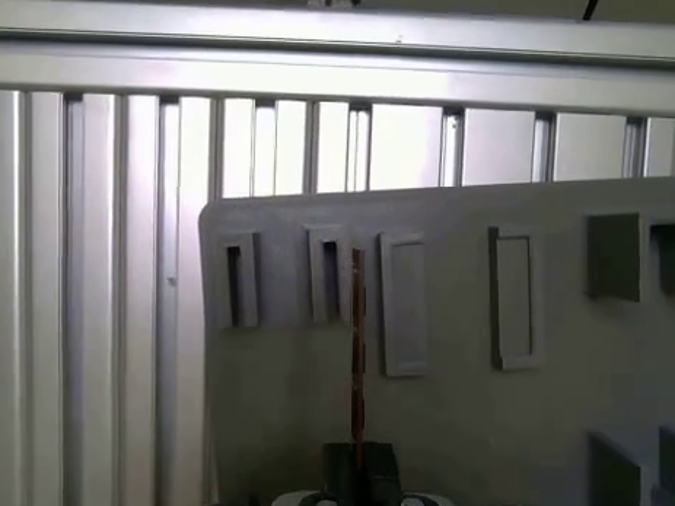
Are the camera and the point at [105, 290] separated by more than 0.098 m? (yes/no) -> Yes
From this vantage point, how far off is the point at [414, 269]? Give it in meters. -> About 0.233 m
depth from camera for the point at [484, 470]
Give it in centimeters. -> About 24.3 cm
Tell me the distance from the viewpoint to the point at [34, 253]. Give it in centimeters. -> About 23.4 cm
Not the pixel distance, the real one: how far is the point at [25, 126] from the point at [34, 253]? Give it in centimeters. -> About 5.2 cm
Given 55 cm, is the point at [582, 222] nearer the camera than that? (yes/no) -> Yes
